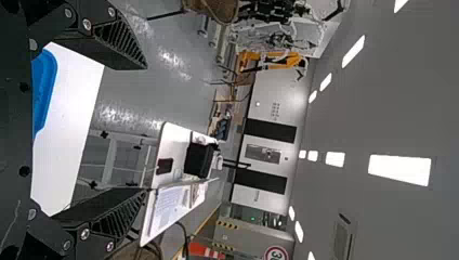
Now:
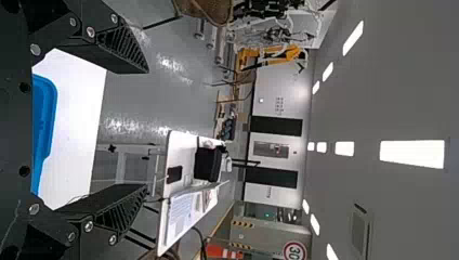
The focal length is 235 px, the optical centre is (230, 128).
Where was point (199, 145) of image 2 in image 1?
[192, 140]
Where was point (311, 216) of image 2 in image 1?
[296, 223]
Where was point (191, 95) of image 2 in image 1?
[188, 91]
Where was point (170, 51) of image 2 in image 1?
[172, 45]
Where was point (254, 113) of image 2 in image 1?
[250, 115]
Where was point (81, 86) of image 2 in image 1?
[81, 65]
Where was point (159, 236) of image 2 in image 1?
[143, 227]
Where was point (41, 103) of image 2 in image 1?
[40, 75]
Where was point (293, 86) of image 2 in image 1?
[291, 92]
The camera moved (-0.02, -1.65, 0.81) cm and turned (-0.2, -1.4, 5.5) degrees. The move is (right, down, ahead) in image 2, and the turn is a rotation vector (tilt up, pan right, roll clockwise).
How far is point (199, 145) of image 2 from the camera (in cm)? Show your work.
In image 1: (192, 140)
Lens distortion: small
Corrected for the turn = (192, 140) rotated by (0.2, 1.4, -5.5) degrees = (199, 142)
Shift in y = 142 - 145 = -3 px, too small to triangulate
Depth by eye ~ 154.5 cm
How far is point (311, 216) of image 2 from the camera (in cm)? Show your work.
In image 1: (296, 223)
Lens distortion: small
Corrected for the turn = (296, 223) rotated by (0.2, 1.4, -5.5) degrees = (311, 216)
Shift in x = 311 - 311 = 0 px, too small to triangulate
Depth by eye ~ 738.9 cm
